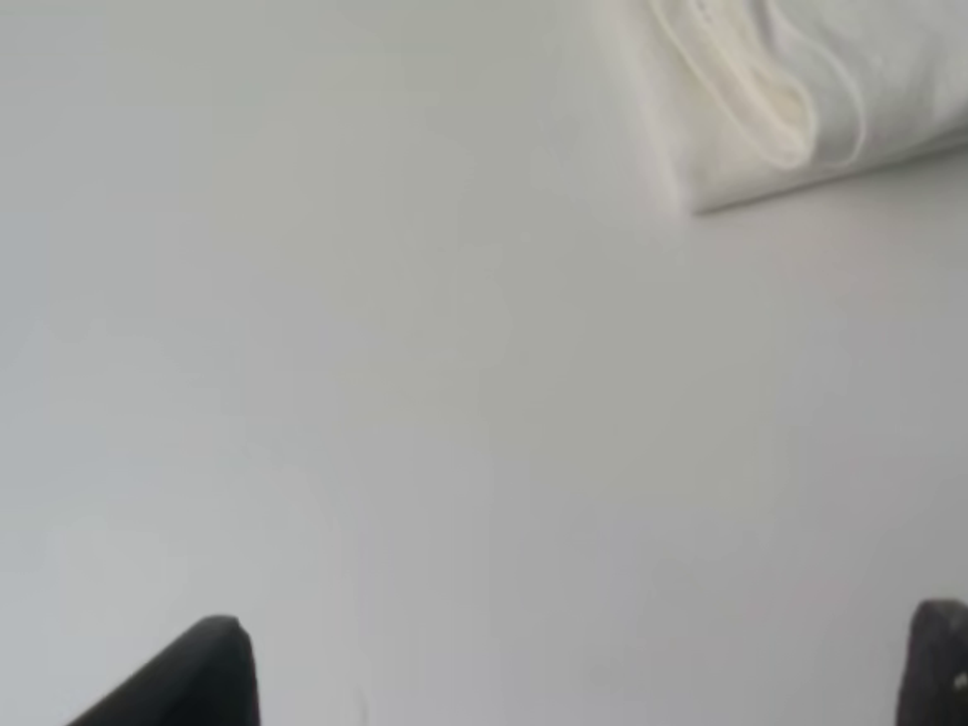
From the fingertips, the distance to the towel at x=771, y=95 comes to 32.5 centimeters.
